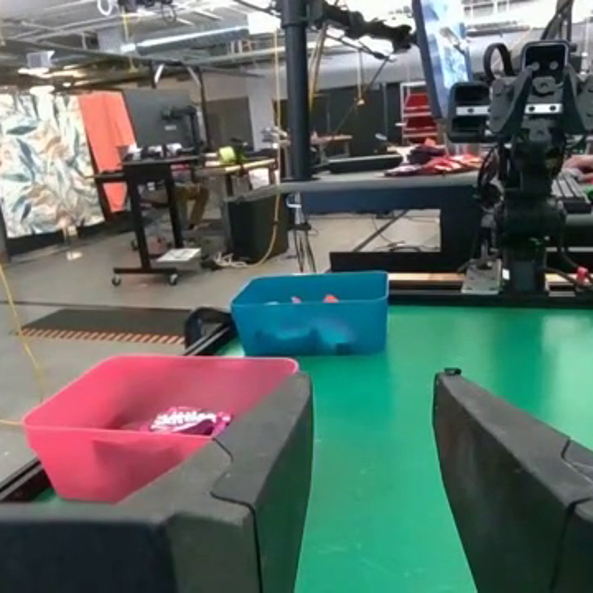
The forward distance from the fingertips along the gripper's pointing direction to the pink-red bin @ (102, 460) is 8 inches.
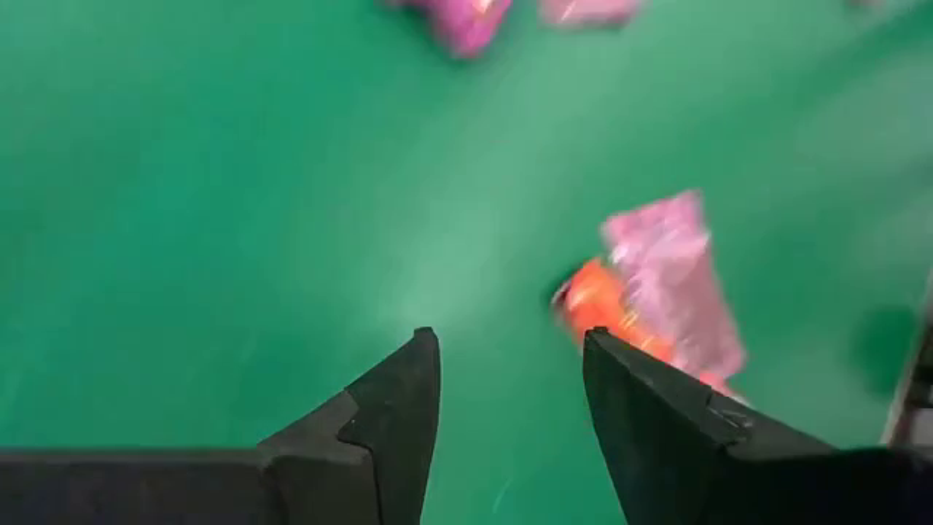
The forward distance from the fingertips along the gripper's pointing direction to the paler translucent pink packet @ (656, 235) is 7 inches.
